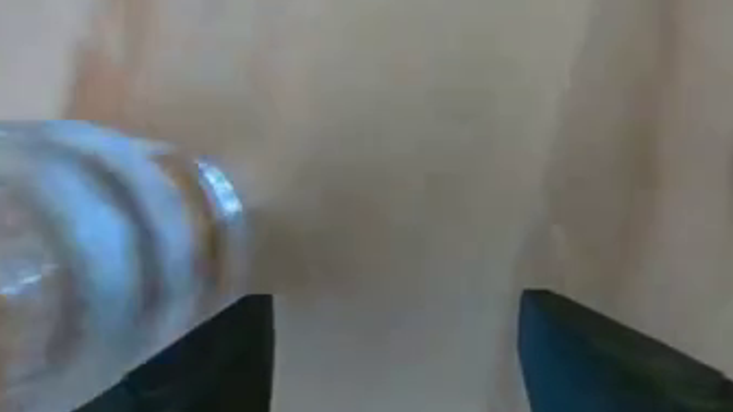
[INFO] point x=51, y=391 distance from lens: 77mm.
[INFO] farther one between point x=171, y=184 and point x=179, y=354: Point x=171, y=184.
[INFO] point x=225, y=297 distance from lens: 124mm.
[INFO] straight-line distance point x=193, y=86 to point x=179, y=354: 59mm.
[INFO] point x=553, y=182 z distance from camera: 123mm.
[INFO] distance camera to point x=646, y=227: 122mm.
